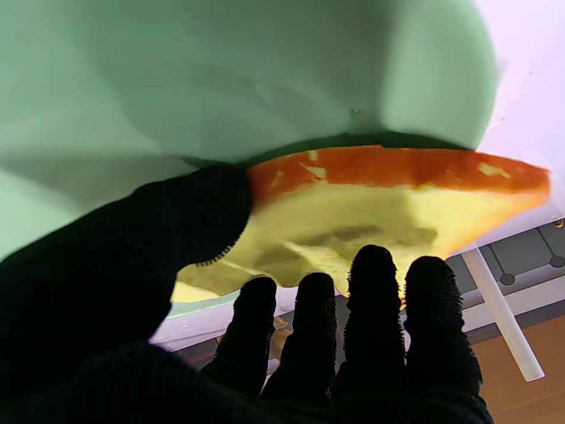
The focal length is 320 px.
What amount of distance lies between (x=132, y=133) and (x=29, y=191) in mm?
32

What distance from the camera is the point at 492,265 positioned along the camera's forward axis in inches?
16.06

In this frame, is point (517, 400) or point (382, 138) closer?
point (382, 138)

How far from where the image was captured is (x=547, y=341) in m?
0.376

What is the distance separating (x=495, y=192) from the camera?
0.339 feet

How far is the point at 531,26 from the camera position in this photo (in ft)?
0.265

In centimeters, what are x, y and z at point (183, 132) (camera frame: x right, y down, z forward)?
(-2.3, -1.9, 7.8)

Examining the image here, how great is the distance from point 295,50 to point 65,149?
55 millimetres

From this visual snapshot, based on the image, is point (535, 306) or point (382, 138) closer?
point (382, 138)

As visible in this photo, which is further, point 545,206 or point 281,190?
point 545,206

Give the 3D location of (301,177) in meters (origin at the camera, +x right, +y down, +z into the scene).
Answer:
(0.005, -0.010, 0.093)

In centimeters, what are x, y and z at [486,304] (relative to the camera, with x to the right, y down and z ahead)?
(26.6, 12.0, 40.0)

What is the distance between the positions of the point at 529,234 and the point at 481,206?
386 mm

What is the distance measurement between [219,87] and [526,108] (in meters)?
0.117

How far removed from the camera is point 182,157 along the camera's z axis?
0.280 ft

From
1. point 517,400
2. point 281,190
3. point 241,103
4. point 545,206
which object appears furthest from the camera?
point 517,400

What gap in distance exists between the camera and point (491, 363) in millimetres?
388

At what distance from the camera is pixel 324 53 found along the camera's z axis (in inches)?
2.63

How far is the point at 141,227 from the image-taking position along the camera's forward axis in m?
0.062

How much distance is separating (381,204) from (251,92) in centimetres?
5.7

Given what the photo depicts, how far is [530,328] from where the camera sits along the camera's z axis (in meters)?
0.384

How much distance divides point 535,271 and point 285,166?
45.2cm

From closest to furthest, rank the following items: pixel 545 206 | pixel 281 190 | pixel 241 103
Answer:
pixel 241 103 → pixel 281 190 → pixel 545 206
